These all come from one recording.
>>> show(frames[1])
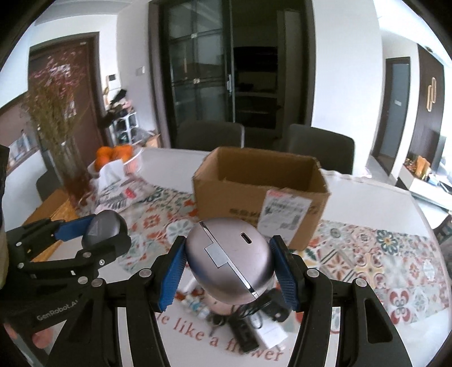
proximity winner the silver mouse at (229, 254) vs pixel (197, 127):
The silver mouse at (229, 254)
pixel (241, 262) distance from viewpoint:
92 millimeters
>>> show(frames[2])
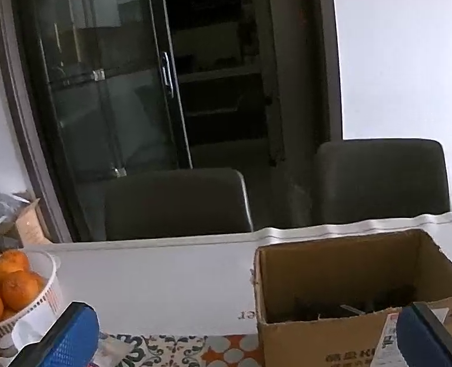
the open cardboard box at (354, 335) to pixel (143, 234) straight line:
635 millimeters
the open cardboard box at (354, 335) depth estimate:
331 millimeters
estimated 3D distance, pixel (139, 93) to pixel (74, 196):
697 millimeters
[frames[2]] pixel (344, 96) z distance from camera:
1454 millimeters
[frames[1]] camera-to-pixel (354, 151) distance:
670 millimeters
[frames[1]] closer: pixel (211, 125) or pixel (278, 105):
Pixel (211, 125)
